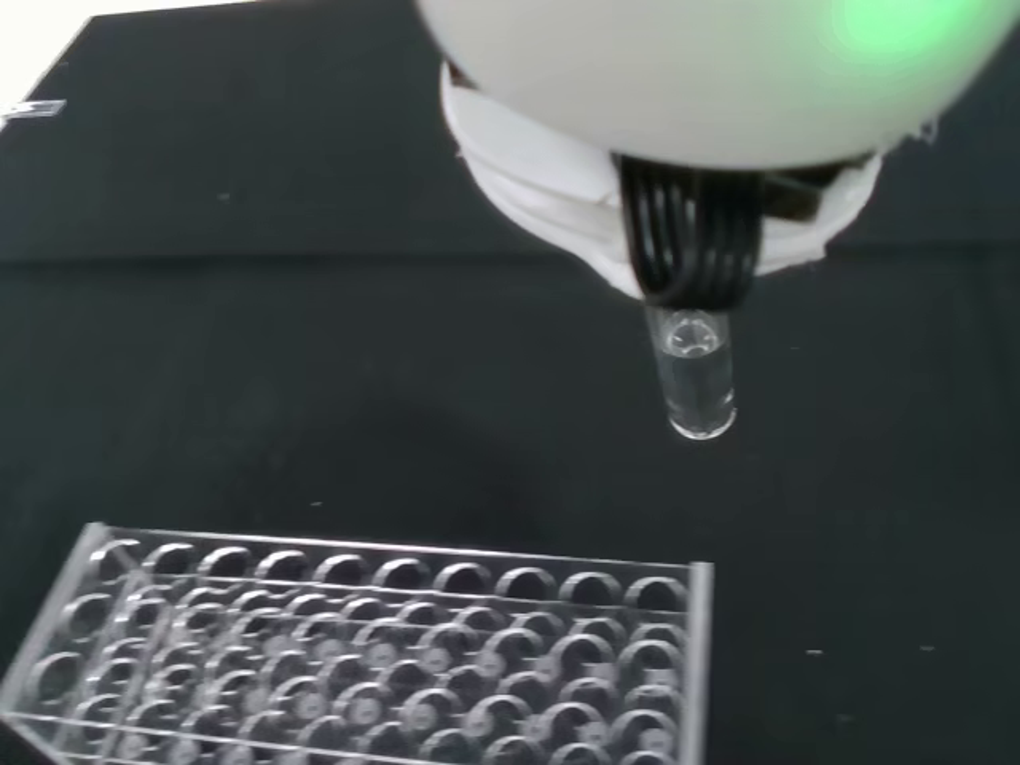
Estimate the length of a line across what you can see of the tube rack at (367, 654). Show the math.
True size ≈ 25.7 cm
Edge pixels: (23, 644), (710, 644)
Apparent size = 710 − 23 = 687 px
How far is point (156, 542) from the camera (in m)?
0.407
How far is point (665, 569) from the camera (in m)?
0.430
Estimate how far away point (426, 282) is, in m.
0.582
